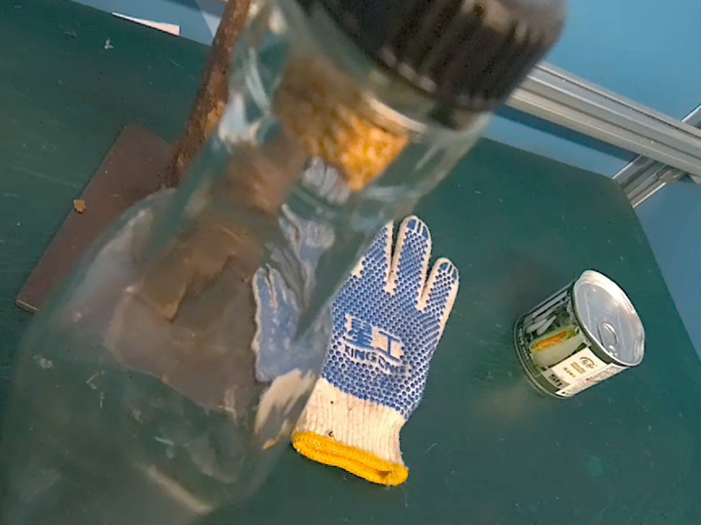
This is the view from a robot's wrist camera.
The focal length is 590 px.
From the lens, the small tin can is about 418 mm away.
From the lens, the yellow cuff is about 327 mm away.
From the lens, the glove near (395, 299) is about 401 mm away.
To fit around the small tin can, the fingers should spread 92 mm.
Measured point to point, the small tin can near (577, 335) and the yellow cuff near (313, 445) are 213 mm apart.
